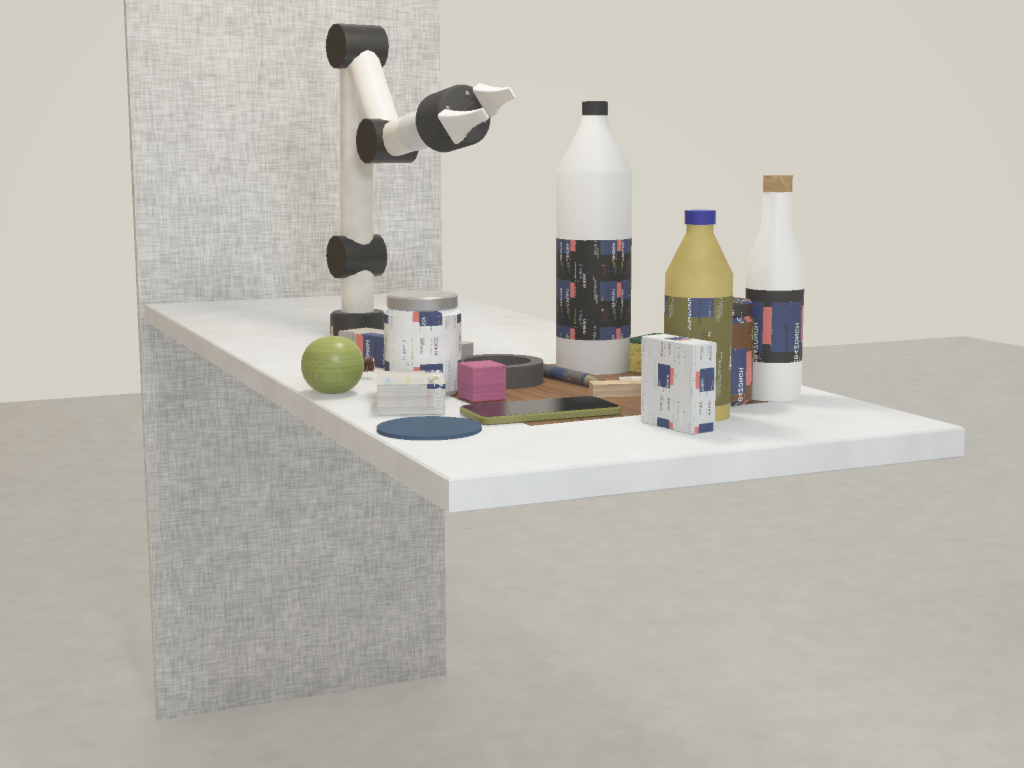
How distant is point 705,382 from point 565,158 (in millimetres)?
437

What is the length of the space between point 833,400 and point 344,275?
74.9 centimetres

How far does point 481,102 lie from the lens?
5.730 feet

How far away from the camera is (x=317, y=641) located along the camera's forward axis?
2.64m

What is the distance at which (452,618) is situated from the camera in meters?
3.08

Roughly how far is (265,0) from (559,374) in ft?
3.69

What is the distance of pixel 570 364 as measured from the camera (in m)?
1.69

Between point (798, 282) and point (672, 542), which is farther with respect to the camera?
point (672, 542)

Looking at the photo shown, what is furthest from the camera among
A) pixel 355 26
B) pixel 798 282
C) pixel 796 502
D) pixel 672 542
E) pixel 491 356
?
pixel 796 502

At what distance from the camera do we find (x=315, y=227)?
252.2 cm

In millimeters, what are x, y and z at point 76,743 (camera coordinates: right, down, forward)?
(-733, 605, 2443)

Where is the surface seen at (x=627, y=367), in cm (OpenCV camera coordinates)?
(13.5, -1.9, 169.9)

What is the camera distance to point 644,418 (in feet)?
4.55

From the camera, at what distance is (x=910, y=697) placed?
2.64 meters

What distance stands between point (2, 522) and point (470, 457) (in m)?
2.96

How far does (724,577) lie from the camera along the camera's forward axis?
3.37 meters

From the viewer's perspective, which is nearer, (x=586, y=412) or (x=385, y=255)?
(x=586, y=412)
